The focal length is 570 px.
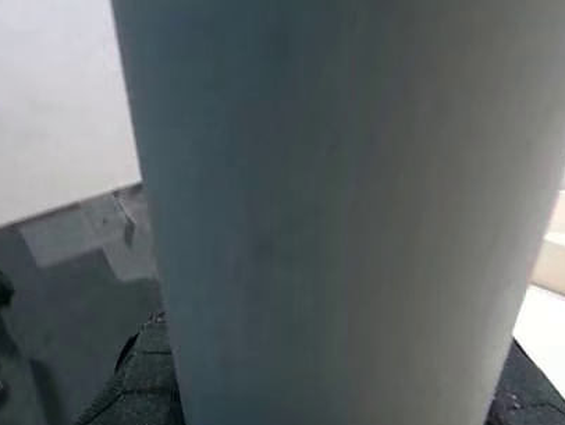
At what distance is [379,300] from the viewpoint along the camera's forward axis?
52 millimetres

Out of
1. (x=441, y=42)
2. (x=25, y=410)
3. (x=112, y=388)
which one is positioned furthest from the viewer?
(x=25, y=410)

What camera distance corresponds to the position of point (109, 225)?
42.3 cm

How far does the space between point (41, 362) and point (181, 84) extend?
0.996ft

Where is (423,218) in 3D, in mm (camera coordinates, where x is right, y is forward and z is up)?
(12, 49, -1)

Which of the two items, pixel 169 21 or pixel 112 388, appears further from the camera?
pixel 112 388

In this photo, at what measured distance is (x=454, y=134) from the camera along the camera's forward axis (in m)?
0.047

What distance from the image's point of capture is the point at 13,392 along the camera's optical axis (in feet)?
0.941

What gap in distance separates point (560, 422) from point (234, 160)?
49 mm

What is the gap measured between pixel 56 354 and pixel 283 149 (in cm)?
30.7

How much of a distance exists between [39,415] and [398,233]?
0.283 meters

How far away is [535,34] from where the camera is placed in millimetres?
45

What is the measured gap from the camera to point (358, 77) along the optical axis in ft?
0.147

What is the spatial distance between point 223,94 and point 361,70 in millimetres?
11

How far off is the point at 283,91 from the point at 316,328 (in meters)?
0.023

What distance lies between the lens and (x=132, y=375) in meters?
0.070

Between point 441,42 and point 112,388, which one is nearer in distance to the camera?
point 441,42

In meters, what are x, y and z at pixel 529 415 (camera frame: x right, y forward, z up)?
(0.029, 0.065, -0.024)

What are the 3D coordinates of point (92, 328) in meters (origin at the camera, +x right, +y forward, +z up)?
(-0.115, 0.332, -0.070)

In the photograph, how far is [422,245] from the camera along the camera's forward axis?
0.050 metres

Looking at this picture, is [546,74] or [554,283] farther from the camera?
[554,283]

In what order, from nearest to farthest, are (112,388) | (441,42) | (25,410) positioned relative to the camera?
(441,42) → (112,388) → (25,410)

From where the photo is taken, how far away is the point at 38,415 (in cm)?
27.6
